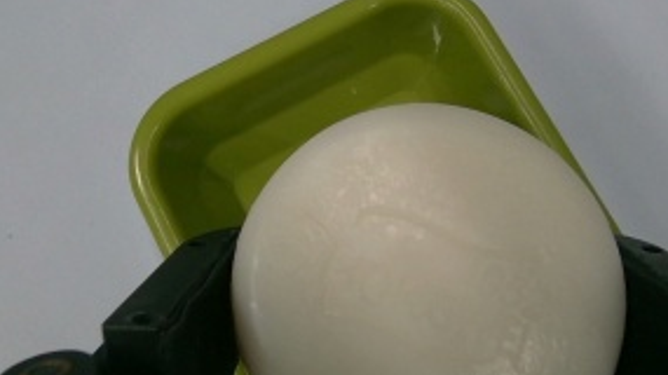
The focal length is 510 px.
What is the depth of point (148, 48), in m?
0.162
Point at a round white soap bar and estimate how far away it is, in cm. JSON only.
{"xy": [430, 287], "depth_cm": 6.6}
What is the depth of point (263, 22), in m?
0.162
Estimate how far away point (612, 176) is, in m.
0.150
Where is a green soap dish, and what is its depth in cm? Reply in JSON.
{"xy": [404, 45], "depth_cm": 13.4}
